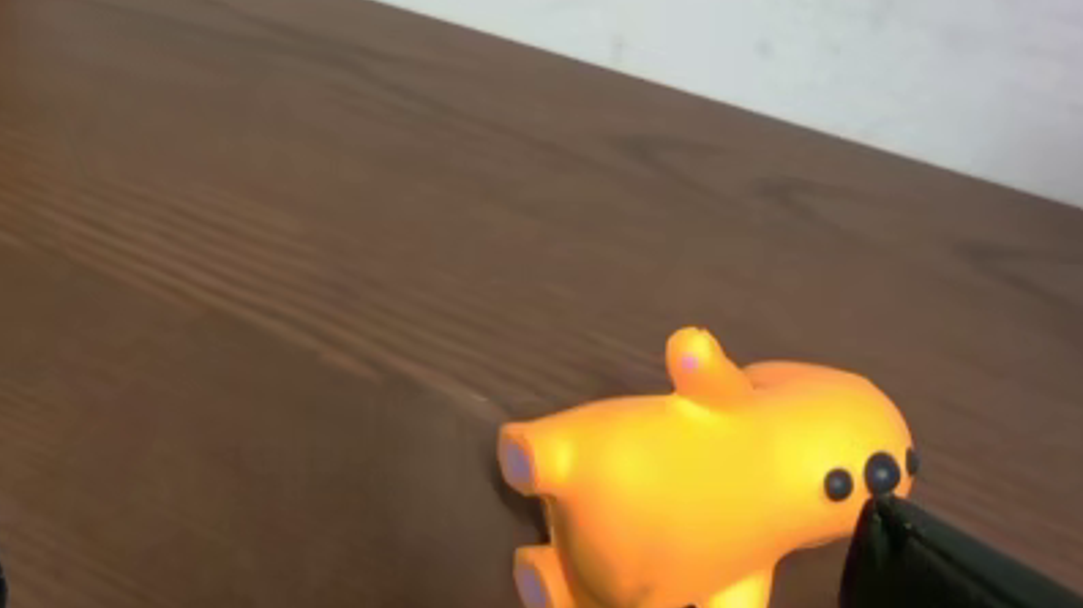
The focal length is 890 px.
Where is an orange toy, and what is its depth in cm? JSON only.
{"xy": [705, 478], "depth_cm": 24.5}
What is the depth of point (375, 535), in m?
0.29
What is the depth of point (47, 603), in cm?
25.1
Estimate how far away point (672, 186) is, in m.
0.50
